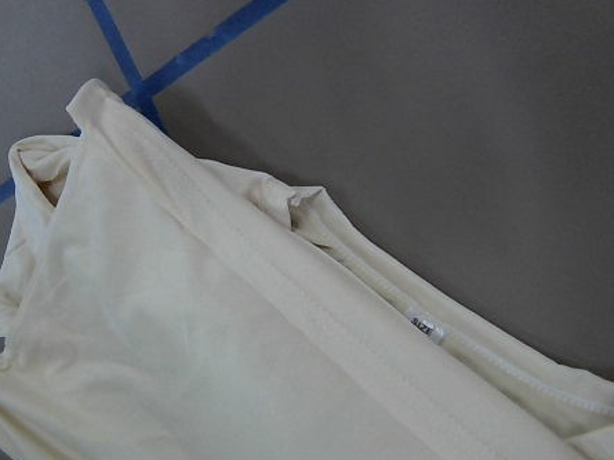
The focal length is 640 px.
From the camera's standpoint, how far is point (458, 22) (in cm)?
25.6

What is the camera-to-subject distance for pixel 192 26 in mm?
309

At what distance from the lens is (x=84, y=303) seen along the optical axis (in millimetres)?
354

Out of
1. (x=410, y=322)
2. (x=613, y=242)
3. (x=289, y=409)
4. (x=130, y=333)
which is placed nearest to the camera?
(x=613, y=242)

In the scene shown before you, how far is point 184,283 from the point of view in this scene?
321mm

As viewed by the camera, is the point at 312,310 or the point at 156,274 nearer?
the point at 312,310

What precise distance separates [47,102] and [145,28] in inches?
3.32

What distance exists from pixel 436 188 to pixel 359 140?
0.040 metres

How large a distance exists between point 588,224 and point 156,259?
20.0 centimetres

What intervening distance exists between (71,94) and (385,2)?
18.9 cm

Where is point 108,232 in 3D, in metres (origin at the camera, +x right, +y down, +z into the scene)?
(-0.104, 0.001, 0.330)

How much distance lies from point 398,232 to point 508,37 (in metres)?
0.094

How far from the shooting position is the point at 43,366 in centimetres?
37.9

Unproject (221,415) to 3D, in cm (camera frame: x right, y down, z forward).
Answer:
(-4.5, 9.6, 33.4)

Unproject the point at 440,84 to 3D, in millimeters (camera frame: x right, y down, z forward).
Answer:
(56, -60, 265)

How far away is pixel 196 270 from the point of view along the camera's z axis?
0.317 meters

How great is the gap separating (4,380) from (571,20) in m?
0.361

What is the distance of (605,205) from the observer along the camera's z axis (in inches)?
9.92

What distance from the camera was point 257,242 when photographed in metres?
0.298

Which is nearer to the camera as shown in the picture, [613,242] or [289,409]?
[613,242]

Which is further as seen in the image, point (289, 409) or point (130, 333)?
point (130, 333)

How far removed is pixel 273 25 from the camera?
29.0 centimetres

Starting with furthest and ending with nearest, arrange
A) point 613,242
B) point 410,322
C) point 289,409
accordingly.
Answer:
point 289,409, point 410,322, point 613,242
